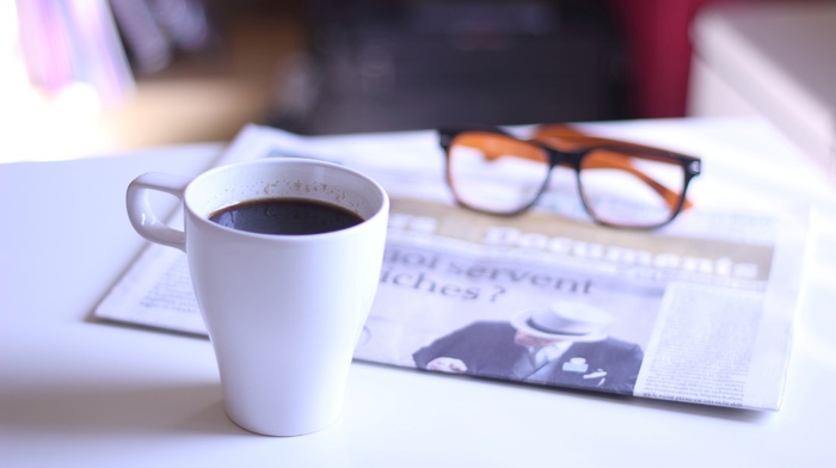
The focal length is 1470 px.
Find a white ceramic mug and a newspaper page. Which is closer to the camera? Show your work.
White ceramic mug: pixel (275, 284), depth ~ 57.3 cm
Newspaper page: pixel (540, 288), depth ~ 72.3 cm
Compare the depths: 57.3 < 72.3
Closer: white ceramic mug
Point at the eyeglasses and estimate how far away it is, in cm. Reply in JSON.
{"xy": [591, 161], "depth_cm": 83.6}
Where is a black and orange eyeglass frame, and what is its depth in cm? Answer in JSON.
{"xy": [575, 158], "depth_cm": 81.5}
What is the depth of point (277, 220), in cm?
61.2
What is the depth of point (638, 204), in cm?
83.0
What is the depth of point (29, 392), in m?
0.636
